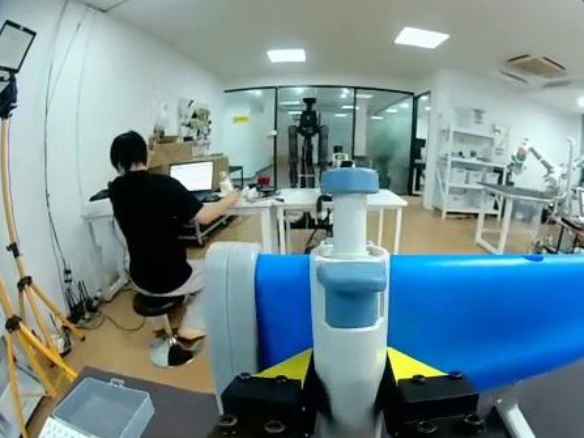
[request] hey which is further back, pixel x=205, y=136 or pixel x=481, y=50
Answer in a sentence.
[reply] As for pixel x=205, y=136 and pixel x=481, y=50, the farther away is pixel x=205, y=136.
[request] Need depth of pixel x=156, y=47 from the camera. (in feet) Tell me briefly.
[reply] Pixel x=156, y=47 has a depth from the camera of 9.0 feet.
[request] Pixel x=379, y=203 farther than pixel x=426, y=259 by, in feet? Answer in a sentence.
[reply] The distance from the camera to pixel x=379, y=203 minus the distance to pixel x=426, y=259 comes out to 4.9 feet.
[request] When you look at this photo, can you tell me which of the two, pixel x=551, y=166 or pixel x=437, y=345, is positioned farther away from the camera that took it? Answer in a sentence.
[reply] Of pixel x=551, y=166 and pixel x=437, y=345, the more remote from the camera is pixel x=551, y=166.
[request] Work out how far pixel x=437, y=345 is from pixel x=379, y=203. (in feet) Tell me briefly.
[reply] The straight-line distance between pixel x=437, y=345 and pixel x=379, y=203 is 5.1 feet.
